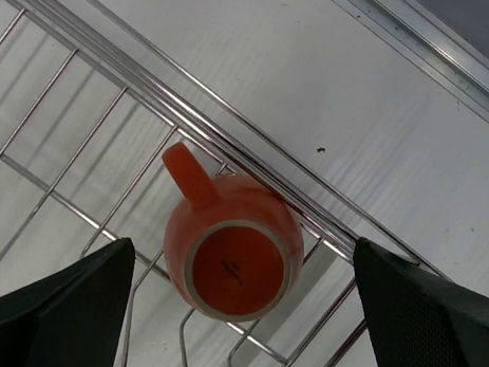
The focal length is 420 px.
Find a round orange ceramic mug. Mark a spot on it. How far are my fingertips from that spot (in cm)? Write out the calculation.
Where the fingertips would meet: pixel (241, 241), depth ≈ 14.9 cm
Round orange ceramic mug: pixel (232, 238), depth ≈ 14.7 cm
Ahead = object depth − fingertip depth = 14.7 − 14.9 = -0.2 cm
Right of the fingertips ≈ -0.3 cm
Down from the fingertips ≈ -0.1 cm
Total distance = √(ahead² + right² + down²) = √((-0.2)² + (-0.3)² + (-0.1)²) = 0.4 cm
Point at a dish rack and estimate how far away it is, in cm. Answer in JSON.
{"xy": [38, 121], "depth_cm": 22.0}
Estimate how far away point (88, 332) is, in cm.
10.7
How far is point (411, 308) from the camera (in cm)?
10.0
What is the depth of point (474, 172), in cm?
23.0
